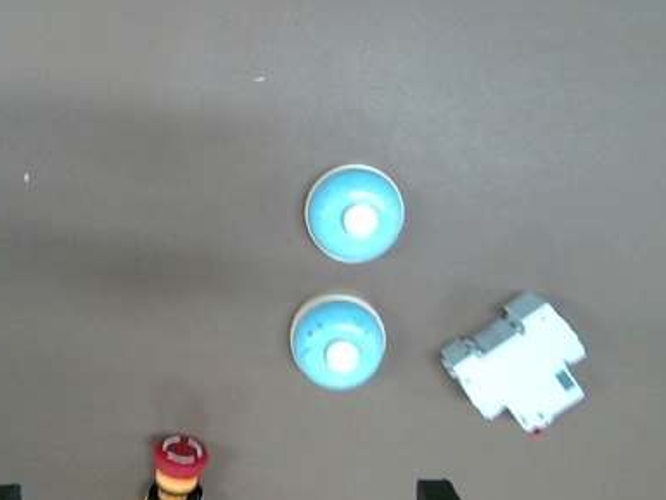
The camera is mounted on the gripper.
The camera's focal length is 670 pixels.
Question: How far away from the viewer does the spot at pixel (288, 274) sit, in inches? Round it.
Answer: 18in

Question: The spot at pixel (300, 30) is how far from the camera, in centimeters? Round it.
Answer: 43cm

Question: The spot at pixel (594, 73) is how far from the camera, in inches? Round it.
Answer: 17in

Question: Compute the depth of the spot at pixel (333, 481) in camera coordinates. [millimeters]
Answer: 480mm

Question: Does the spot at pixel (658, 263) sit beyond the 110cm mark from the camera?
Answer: no

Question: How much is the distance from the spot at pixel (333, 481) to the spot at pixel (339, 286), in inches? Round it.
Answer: 6in

